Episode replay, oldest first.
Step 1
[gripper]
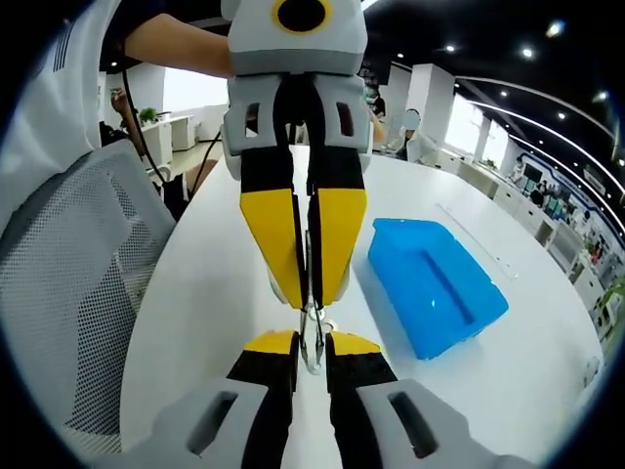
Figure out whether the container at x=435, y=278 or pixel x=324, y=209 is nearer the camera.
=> pixel x=324, y=209
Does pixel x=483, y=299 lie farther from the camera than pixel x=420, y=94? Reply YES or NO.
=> NO
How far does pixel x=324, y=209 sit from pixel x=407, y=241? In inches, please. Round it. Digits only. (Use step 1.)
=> 9
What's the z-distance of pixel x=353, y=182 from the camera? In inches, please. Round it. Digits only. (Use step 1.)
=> 3
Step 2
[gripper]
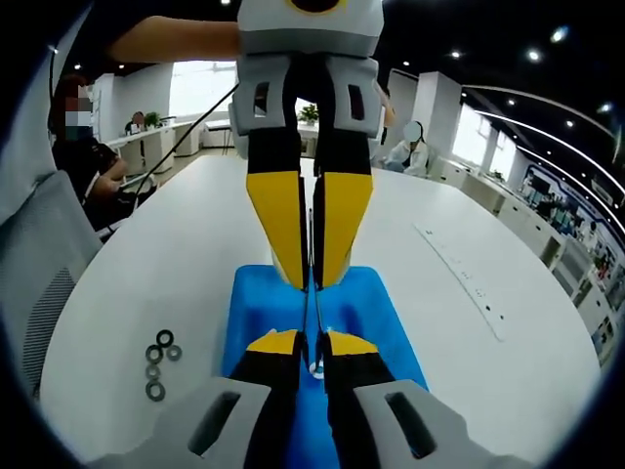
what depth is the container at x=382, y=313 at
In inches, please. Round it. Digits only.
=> 6
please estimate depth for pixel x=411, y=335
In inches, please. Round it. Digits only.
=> 7
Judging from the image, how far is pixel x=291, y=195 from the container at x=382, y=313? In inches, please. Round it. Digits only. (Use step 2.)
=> 5
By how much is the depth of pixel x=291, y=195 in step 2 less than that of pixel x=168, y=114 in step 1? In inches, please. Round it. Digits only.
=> 116
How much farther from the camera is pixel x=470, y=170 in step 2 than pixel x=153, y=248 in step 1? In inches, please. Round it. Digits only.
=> 82
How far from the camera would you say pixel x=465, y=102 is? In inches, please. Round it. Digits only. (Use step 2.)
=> 121
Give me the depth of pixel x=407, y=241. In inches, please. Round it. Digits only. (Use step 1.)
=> 11
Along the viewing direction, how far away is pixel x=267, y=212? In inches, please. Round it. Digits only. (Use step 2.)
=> 3
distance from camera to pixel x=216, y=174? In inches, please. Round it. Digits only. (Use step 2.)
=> 19
